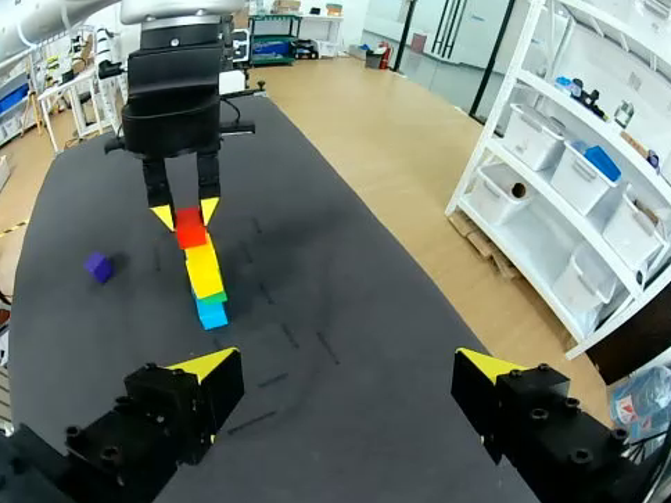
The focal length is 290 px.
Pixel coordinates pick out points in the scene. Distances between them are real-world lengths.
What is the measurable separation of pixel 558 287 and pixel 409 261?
3.948 feet

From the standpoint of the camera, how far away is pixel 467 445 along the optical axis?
0.850 ft

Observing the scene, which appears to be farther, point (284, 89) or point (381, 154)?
point (284, 89)

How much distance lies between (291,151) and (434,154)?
1798 millimetres

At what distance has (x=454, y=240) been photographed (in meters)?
1.512

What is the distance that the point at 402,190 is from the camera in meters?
1.729

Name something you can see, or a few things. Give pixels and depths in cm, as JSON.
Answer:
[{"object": "red cube", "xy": [189, 227], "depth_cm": 27.2}]

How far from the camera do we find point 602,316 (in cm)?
108.2

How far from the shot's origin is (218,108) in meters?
0.162

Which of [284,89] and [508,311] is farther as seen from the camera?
[284,89]

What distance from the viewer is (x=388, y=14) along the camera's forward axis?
280.1 centimetres

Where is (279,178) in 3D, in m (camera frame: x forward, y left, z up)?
(0.520, 0.104, 0.134)

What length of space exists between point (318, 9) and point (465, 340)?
3658 millimetres

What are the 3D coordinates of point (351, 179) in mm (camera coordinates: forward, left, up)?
(1729, -93, 434)

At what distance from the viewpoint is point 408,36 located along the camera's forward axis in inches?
112.50

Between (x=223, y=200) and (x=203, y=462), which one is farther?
(x=223, y=200)

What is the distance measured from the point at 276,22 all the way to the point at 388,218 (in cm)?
256.8

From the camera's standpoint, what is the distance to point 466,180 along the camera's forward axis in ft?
4.763
